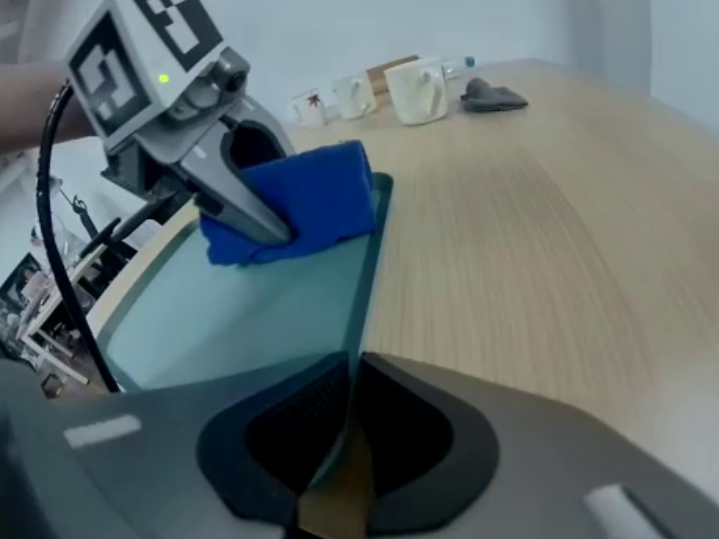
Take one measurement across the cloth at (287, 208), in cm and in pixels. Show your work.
True span ≈ 7.6 cm
Edge pixels: (275, 159), (300, 256)
Span in the image = sqrt((300 - 275)^2 + (256 - 159)^2) = 100 px
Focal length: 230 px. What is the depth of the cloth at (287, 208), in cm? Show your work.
Distance from the camera = focal length * true span / span in the image = 230 * 7.6 / 100 = 17.5 cm
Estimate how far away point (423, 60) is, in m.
0.30
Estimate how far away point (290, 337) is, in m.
0.13
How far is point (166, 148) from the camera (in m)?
0.11
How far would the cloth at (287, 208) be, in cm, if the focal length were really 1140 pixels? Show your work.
Distance from the camera = focal length * true span / span in the image = 1140 * 7.6 / 100 = 86.6 cm
